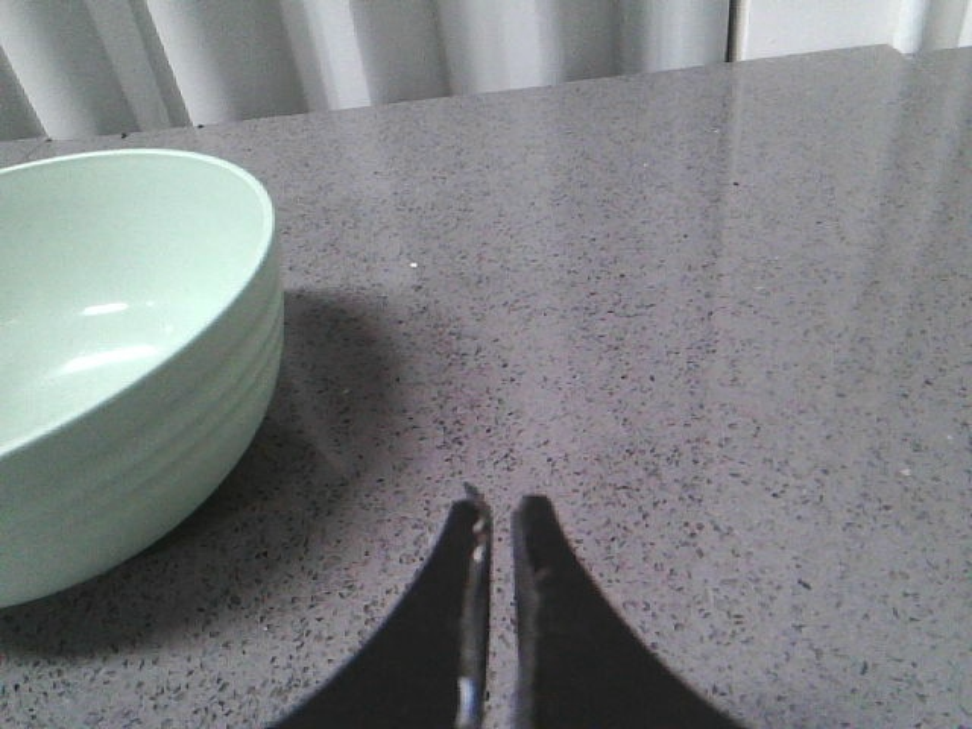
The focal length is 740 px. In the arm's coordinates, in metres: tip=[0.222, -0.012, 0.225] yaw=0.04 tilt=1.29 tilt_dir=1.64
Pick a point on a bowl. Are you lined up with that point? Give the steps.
Bowl: pixel (107, 350)
Spot straight below the gripper: below the image
Offset right in the image ≈ -0.182 m
Offset up in the image ≈ 0.199 m
Image right, in the arm's axes = (cos(yaw), sin(yaw)) = (cos(0.04), sin(0.04)) = (0.999, 0.040)
Image up, in the arm's axes = (-sin(yaw), cos(yaw)) = (-0.040, 0.999)
Move = offset right × image right + offset up × image up = -0.182 × (0.999, 0.040) + 0.199 × (-0.040, 0.999) = (-0.190, 0.192) m
New position = tip + move = (0.222, -0.012) + (-0.190, 0.192) = (0.032, 0.180) m
Length of the move = √((-0.190)² + 0.192²) = 0.270 m
Lined up (within 0.02 m)? 0.270 ≥ 0.02, so no
